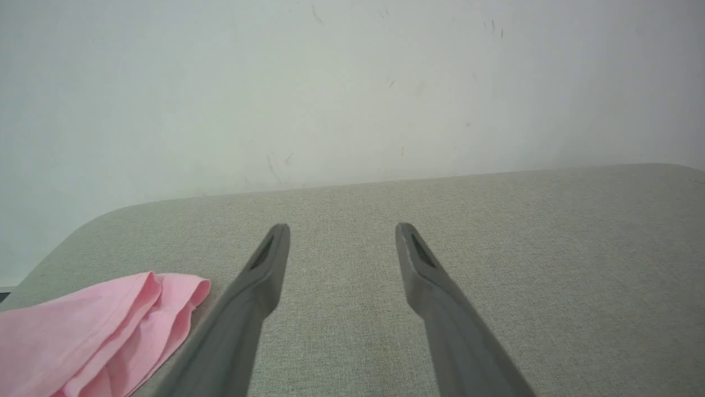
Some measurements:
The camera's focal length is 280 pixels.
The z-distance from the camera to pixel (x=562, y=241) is 29.6 centimeters.
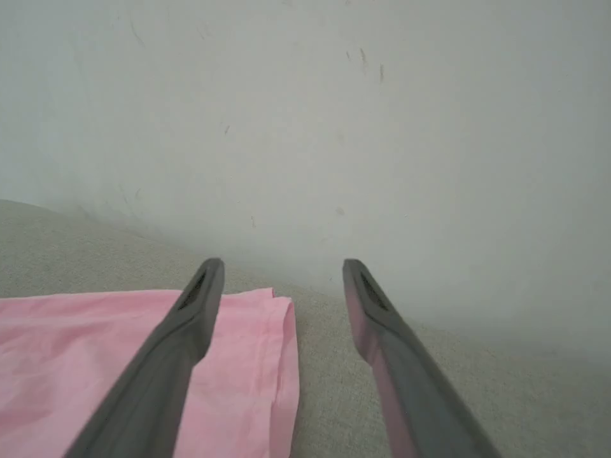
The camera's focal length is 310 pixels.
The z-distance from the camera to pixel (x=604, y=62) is 23.1 centimeters.
